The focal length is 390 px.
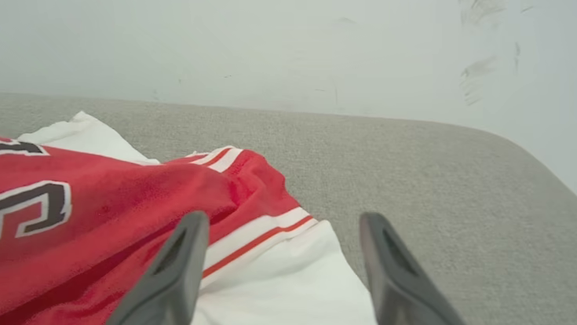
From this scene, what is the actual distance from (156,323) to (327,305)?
0.140 meters

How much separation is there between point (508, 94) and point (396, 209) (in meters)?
0.444

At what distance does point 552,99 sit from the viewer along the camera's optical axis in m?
0.623

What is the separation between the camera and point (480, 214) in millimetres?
299

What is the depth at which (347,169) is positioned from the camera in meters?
0.326

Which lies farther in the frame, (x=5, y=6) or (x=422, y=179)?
(x=5, y=6)

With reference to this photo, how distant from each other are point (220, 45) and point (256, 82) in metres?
0.073

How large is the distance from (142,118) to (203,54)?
0.223 meters

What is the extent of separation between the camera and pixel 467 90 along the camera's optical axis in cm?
61.0

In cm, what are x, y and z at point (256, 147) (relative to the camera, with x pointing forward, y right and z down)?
(34.1, -2.8, -1.3)

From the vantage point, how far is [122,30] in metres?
0.543

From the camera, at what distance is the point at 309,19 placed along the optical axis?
0.550 m

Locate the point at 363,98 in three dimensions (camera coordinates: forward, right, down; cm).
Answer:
(60.8, 11.7, -9.8)

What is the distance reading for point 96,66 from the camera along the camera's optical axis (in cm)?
56.4

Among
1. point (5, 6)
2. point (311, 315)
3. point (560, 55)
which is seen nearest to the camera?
point (311, 315)

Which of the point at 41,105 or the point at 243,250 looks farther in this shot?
the point at 41,105

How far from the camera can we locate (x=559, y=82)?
60.9 centimetres

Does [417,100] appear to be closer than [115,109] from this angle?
No

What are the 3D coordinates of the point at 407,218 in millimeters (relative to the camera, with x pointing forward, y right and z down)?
(280, 88, 41)

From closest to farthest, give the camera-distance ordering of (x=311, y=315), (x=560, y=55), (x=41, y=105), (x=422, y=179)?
1. (x=311, y=315)
2. (x=422, y=179)
3. (x=41, y=105)
4. (x=560, y=55)

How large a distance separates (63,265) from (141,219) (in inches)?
1.49

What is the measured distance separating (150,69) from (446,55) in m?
0.434

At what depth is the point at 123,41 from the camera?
550 mm
